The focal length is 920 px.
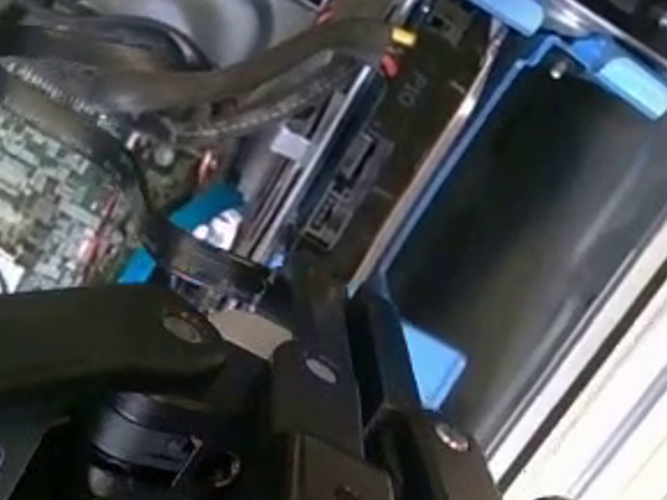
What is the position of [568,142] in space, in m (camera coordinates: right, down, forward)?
(0.069, -0.031, 0.279)

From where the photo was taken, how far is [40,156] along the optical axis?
331 millimetres

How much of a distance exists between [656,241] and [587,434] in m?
0.211

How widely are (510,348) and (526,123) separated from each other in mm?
113

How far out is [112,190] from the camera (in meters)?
0.334

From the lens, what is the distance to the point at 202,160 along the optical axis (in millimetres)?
327

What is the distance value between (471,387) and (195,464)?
14.2cm

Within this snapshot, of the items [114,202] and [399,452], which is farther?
[114,202]

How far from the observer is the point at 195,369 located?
0.107m

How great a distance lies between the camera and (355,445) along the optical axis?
10.8cm

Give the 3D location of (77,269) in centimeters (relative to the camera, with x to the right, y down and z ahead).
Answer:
(-9.6, 0.8, 34.1)

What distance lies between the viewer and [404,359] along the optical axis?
0.144 m

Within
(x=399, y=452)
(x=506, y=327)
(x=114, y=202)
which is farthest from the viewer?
(x=114, y=202)

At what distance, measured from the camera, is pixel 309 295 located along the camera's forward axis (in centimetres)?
14.6

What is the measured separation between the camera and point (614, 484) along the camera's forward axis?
1.281ft

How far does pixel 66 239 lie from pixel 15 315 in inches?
9.87

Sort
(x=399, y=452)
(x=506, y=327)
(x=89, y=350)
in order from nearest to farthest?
(x=89, y=350), (x=399, y=452), (x=506, y=327)

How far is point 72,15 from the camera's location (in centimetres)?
31.7

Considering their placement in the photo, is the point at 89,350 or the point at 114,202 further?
the point at 114,202

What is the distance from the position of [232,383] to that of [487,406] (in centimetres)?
12.3

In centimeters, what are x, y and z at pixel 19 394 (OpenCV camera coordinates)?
(-3.1, 1.4, 8.8)

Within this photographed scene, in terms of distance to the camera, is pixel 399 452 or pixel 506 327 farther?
pixel 506 327

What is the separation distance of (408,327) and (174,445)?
0.352 feet
